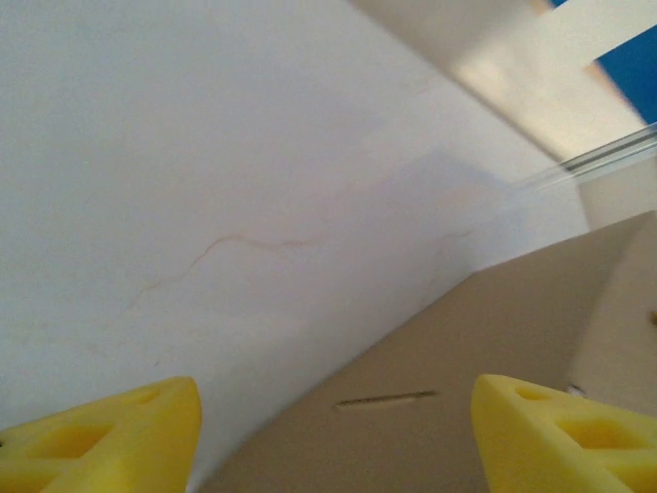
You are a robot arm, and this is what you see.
Say the depth of the flat cardboard panel seen at (462,350). Use millimeters.
Answer: 201 millimeters
Compute the depth of the spot at pixel (118,104) in camera coordinates. Use millimeters.
Answer: 222 millimeters
Is the spot at pixel (223,462) at a shallower depth than the spot at pixel (492,212)?
Answer: yes
